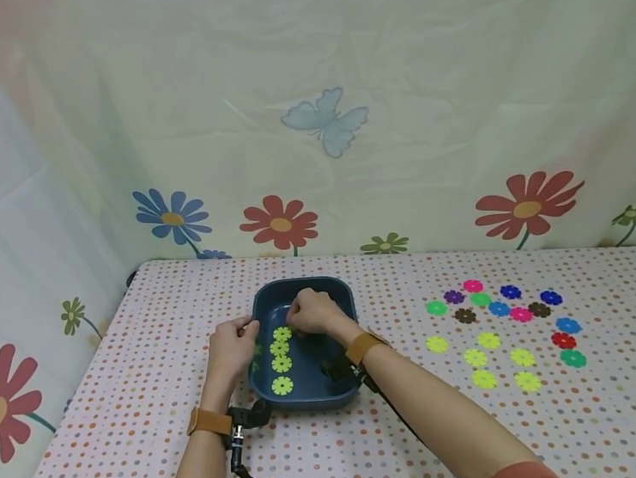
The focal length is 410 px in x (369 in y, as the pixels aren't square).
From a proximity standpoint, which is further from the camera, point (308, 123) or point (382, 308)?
point (382, 308)

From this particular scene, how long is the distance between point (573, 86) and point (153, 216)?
0.708 meters

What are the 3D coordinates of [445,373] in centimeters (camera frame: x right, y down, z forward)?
(18.9, 22.4, 62.0)

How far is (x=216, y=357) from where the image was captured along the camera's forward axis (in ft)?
1.771

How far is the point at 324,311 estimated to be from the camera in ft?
1.885

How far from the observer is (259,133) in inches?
24.79

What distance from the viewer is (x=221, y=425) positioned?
1.554 feet

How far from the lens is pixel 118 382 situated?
64.7 cm

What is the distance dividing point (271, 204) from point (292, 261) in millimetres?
164

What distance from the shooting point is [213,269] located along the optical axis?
2.801ft

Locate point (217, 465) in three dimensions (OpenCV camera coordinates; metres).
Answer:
(-0.116, 0.292, 0.450)

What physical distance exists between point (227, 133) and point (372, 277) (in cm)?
39.2

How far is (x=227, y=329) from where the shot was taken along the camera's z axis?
58.0 cm

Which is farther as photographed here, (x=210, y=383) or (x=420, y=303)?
(x=420, y=303)

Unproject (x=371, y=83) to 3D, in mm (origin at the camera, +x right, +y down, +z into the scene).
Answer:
(71, -231, 573)

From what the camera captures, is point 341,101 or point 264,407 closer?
point 264,407

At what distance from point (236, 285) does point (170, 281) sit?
0.490ft

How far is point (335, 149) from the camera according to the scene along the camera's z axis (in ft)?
2.147

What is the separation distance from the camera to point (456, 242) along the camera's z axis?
2.662 feet

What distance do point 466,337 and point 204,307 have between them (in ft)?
1.537

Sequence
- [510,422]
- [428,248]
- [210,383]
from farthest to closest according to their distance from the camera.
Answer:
[428,248] > [510,422] > [210,383]

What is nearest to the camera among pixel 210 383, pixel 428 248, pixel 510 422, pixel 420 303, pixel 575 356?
pixel 210 383

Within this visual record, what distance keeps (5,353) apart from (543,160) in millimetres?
847
